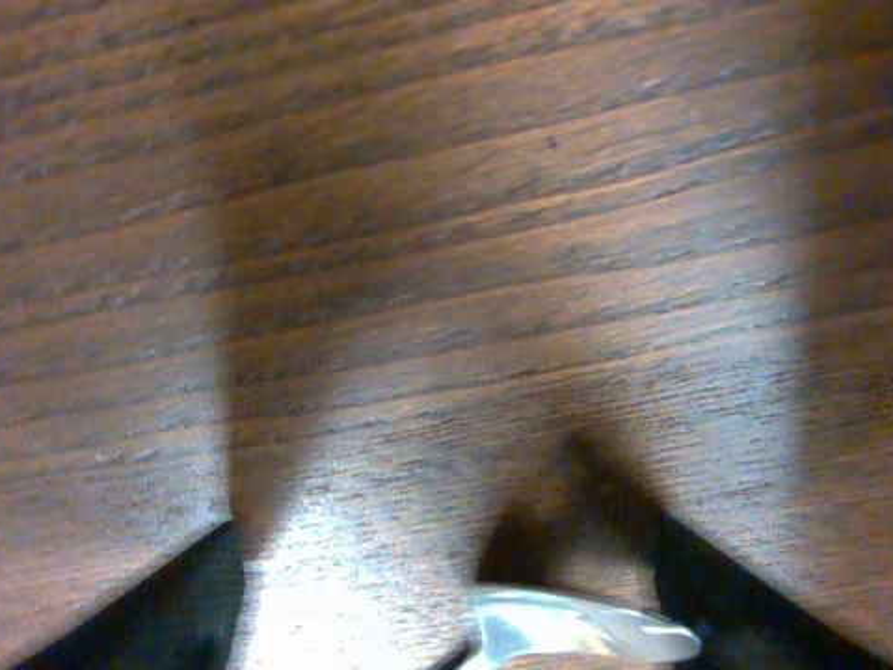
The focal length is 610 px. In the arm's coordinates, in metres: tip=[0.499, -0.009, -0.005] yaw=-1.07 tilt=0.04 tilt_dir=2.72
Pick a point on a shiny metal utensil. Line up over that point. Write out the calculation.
Shiny metal utensil: pixel (533, 620)
Where the gripper would land: (447, 542)
Error right in the picture ≈ 0.015 m
Error up in the picture ≈ -0.016 m
Picture right, in the arm's axes = (cos(yaw), sin(yaw)) = (cos(-1.07), sin(-1.07)) = (0.480, -0.877)
Picture up, in the arm's axes = (-sin(yaw), cos(yaw)) = (0.877, 0.480)
Move = error right * picture right + error up * picture up = 0.015 * (0.480, -0.877) + (-0.016) * (0.877, 0.480) = (-0.007, -0.021) m
Goal = tip + move = (0.499, -0.009) + (-0.007, -0.021) = (0.492, -0.030) m
Distance to move = sqrt((-0.007)^2 + (-0.021)^2) = 0.022 m
Lined up before moving (within 0.02 m)? 0.022 >= 0.02, so no
